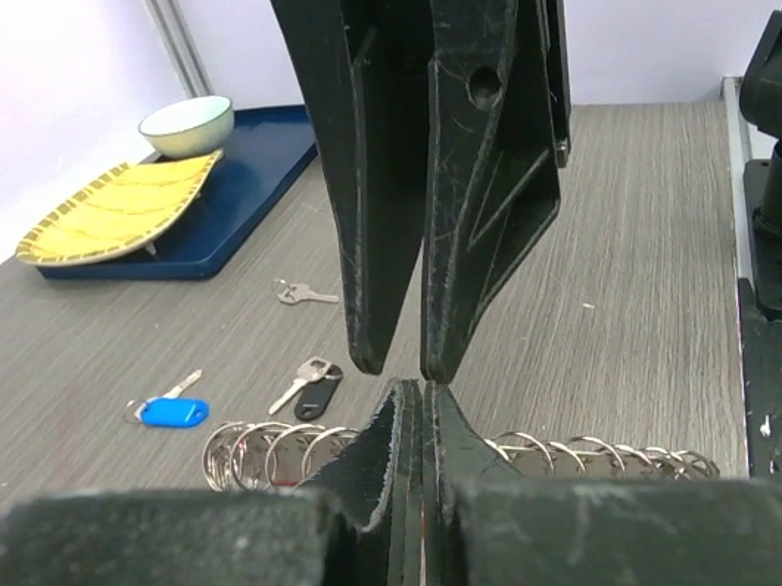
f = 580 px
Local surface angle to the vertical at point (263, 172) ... 89 deg
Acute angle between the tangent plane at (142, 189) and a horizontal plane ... 4 deg
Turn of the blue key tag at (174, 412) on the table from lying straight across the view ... 10 deg
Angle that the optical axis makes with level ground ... 37 deg
